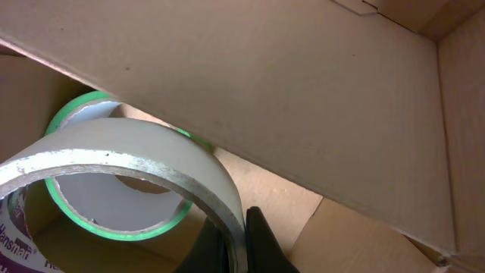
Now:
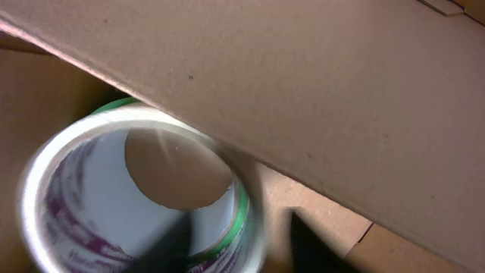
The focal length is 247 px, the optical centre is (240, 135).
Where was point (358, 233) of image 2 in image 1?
[312, 208]
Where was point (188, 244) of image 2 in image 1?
on the gripper
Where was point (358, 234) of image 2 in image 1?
[312, 208]
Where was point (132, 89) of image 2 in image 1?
[82, 78]
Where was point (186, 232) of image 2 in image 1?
on the gripper
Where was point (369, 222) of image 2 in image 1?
[320, 197]
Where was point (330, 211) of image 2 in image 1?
[286, 189]
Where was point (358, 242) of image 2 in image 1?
[312, 215]
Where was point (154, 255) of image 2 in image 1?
on the gripper
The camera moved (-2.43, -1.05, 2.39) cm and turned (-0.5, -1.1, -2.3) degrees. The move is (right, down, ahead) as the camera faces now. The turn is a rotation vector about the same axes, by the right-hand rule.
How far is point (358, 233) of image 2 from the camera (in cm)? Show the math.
Match in image 1: (312, 208)
Lens distortion: small
Corrected for the turn = (312, 208) rotated by (0.5, 1.1, 2.3) degrees = (314, 209)
Shift in x = 314 - 358 = -44 px
Pixels from centre = 314 - 240 = 74 px
Depth = (focal length · move right - pixels from centre · move ahead) / shift = (247 · (-2.43) - 74 · 2.39) / (-44) = (-600.21 - 176.86) / (-44) = -777.07 / (-44) = 17.7 cm
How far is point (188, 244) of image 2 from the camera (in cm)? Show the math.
Match in image 1: it moves with the camera, so can't triangulate
Depth by eye ≈ 7.2 cm
